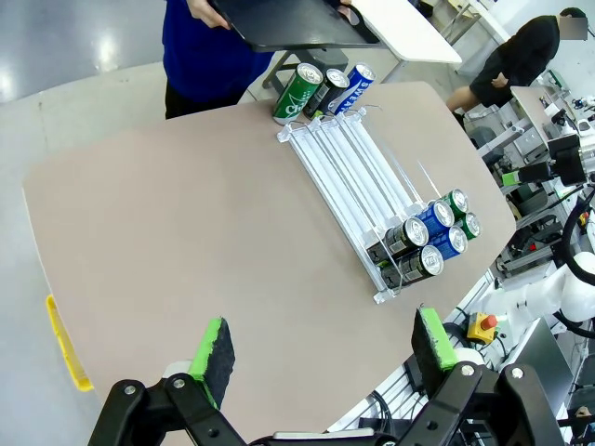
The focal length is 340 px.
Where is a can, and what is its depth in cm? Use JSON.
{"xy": [307, 78], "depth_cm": 56.0}
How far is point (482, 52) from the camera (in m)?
3.023
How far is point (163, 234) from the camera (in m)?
0.486
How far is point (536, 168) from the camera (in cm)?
47.0
